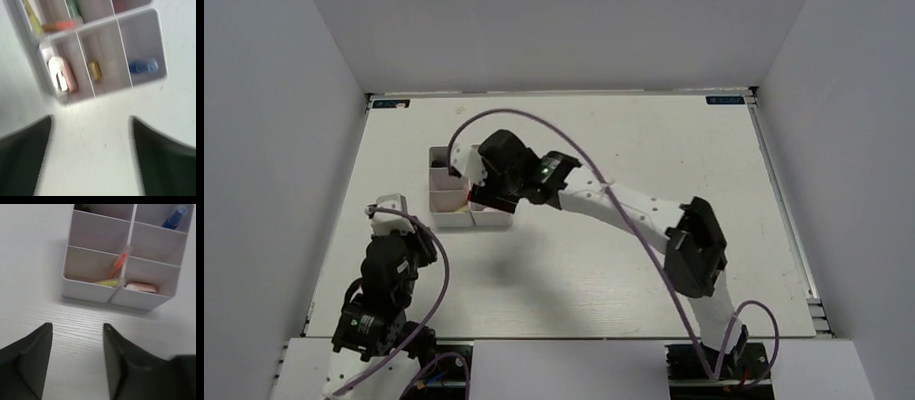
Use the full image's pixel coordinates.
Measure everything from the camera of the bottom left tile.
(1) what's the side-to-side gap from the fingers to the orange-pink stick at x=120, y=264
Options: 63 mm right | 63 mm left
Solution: 63 mm right
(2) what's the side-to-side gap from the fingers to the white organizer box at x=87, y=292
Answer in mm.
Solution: 11 mm right.
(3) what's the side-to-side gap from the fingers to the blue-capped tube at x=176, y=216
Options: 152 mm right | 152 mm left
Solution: 152 mm right
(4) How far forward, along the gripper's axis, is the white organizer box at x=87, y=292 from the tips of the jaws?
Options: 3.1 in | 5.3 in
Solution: 5.3 in
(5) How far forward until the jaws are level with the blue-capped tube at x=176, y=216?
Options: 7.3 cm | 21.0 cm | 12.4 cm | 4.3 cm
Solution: 21.0 cm
